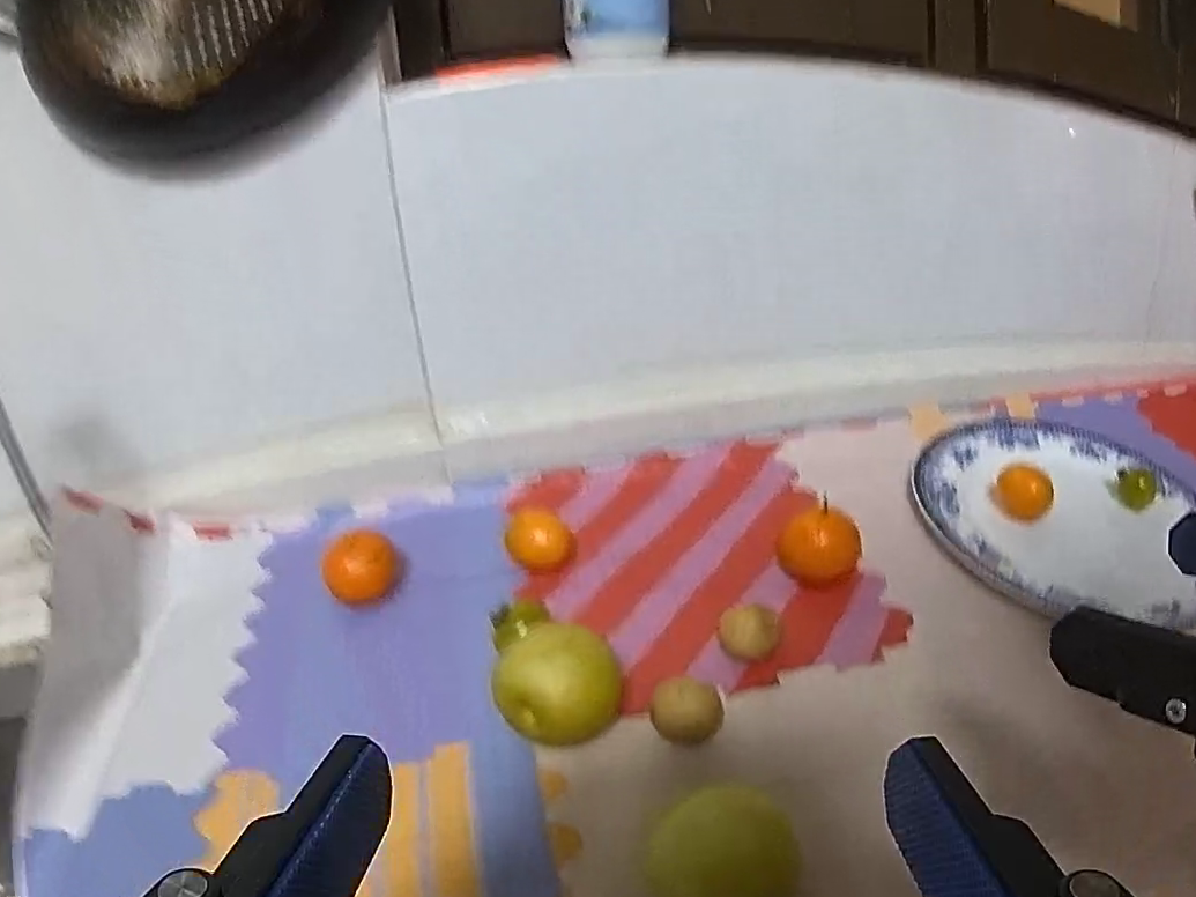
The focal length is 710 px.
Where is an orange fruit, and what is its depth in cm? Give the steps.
Pixel: (822, 547)
Edges: (782, 567), (857, 528)
Size in the image = sqrt((857 - 782)^2 + (567 - 528)^2) = 85 px
Physical size: about 4.1 cm
Depth = focal length * physical size / size in the image = 710 * 4.1 / 85 = 34.2 cm
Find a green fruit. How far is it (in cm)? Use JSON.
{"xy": [719, 855], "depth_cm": 19.2}
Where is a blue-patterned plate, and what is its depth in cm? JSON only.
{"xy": [1092, 553], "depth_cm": 34.8}
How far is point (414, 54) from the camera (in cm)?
33.0
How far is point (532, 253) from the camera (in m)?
0.36
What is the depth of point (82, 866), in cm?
21.6
